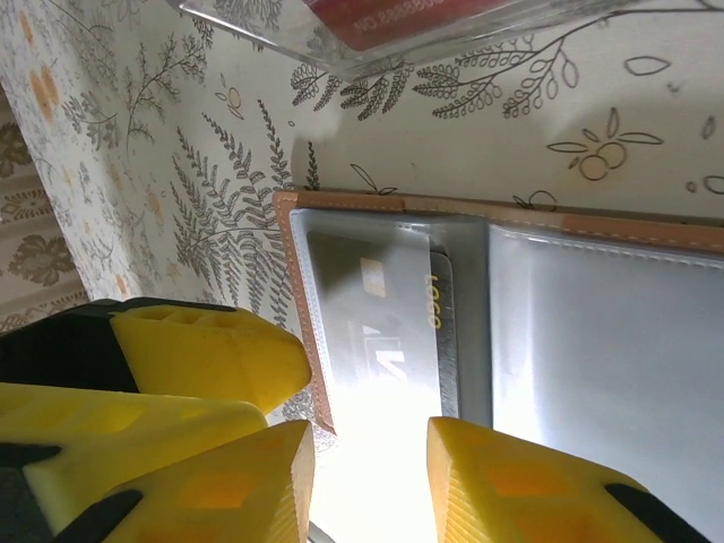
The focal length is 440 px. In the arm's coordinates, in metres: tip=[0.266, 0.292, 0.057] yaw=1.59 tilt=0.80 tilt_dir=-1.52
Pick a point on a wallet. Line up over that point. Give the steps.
Wallet: at (561, 330)
Where the gripper would land: (463, 366)
Gap right in the picture ~ 0.021 m
Gap up in the picture ~ 0.021 m
Picture right, in the arm's axes = (cos(yaw), sin(yaw)) = (cos(1.59), sin(1.59)) = (-0.019, 1.000)
Picture up, in the arm's axes = (-sin(yaw), cos(yaw)) = (-1.000, -0.019)
Move = gap right * picture right + gap up * picture up = 0.021 * (-0.019, 1.000) + 0.021 * (-1.000, -0.019) = (-0.021, 0.021) m
Goal = tip + move = (0.266, 0.292) + (-0.021, 0.021) = (0.245, 0.313) m
Distance to move = sqrt((-0.021)**2 + 0.021**2) = 0.030 m
Already lined up (within 0.02 m)? 0.030 >= 0.02, so no
